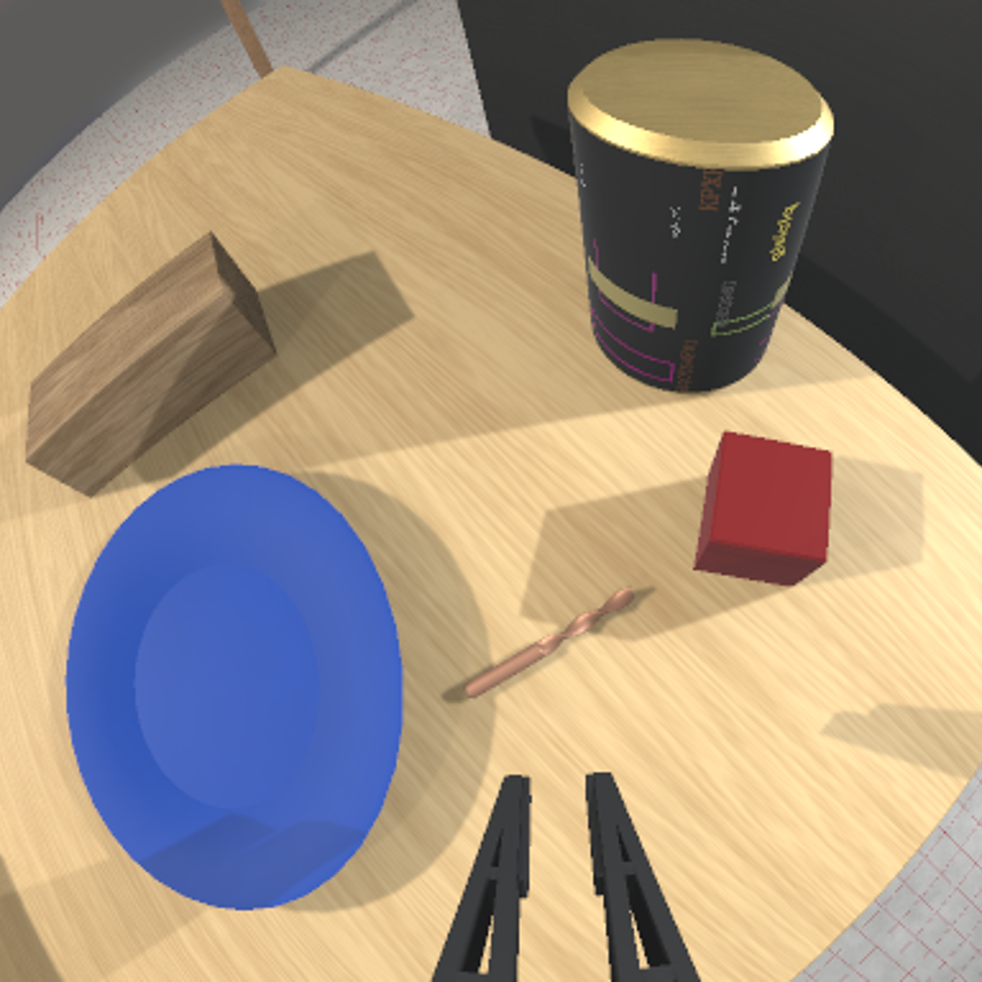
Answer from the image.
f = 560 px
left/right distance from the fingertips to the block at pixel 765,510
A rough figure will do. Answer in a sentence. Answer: That's 6 cm right.
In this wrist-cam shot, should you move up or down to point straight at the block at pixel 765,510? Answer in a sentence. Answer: I'd say up.
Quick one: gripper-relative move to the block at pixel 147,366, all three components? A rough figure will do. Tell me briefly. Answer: Roughly 18 cm left, 10 cm up and 11 cm forward.
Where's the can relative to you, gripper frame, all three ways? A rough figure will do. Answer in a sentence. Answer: Travel 3 cm right, 13 cm up and 4 cm forward.
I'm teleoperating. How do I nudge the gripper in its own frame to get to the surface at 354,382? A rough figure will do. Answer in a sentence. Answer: Move 9 cm left, 8 cm up and 14 cm forward.
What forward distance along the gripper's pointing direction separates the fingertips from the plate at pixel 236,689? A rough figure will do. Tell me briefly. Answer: 7 cm forward.
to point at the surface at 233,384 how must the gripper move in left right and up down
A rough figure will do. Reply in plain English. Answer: Needs 15 cm left and 9 cm up to point at the surface at 233,384.
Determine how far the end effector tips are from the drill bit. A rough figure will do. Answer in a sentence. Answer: It's 7 cm.
